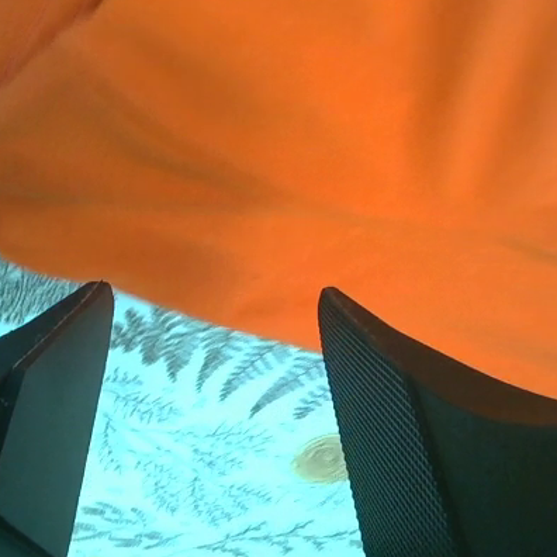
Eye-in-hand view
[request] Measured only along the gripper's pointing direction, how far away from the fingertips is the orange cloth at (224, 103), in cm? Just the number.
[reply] 5.0
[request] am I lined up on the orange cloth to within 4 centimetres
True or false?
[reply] True.
